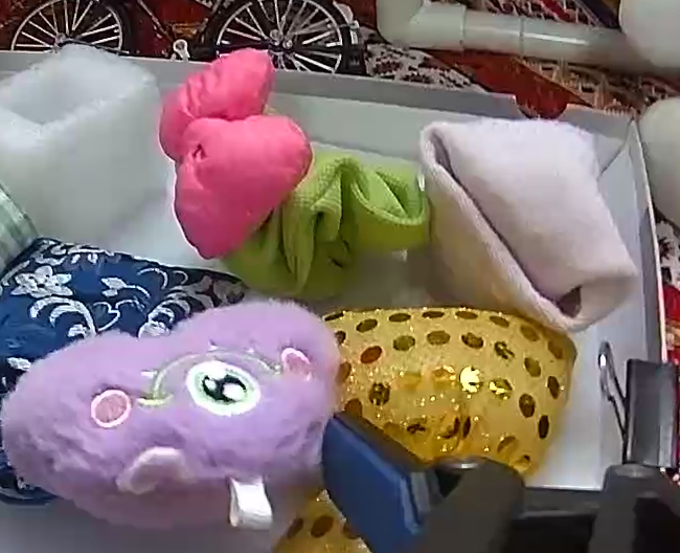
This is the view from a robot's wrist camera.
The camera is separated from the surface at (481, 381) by 19 cm.
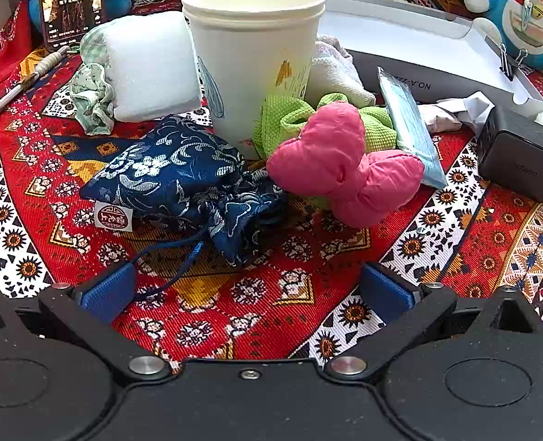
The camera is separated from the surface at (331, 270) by 16 cm.
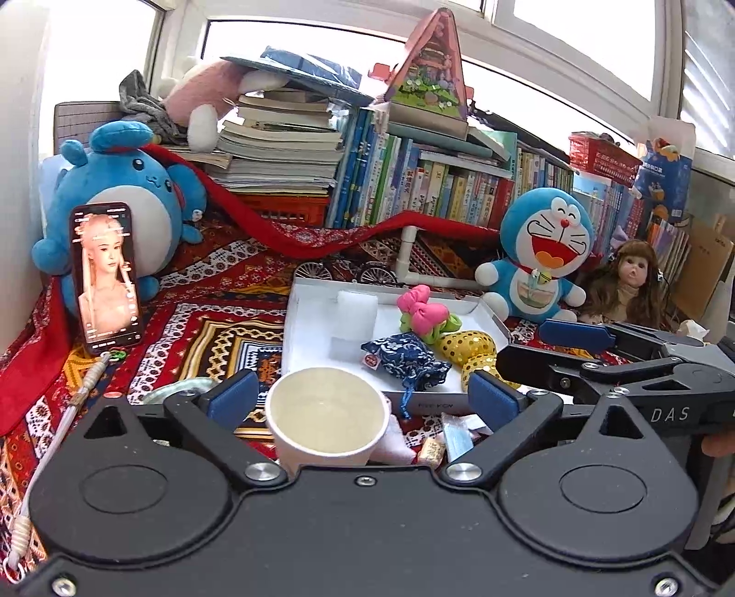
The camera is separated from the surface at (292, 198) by 51 cm.
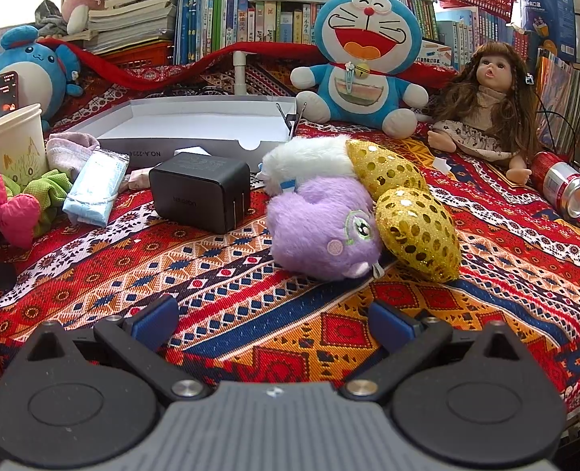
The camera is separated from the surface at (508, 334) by 7 cm.
